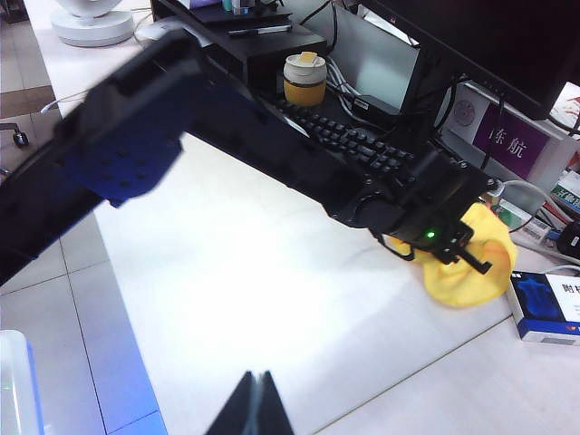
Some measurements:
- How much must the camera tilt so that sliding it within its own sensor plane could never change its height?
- About 47°.
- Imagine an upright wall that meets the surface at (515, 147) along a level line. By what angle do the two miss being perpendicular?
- About 89°.
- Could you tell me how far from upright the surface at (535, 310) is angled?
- About 90°.
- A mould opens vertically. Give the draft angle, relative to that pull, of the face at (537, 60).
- About 3°.
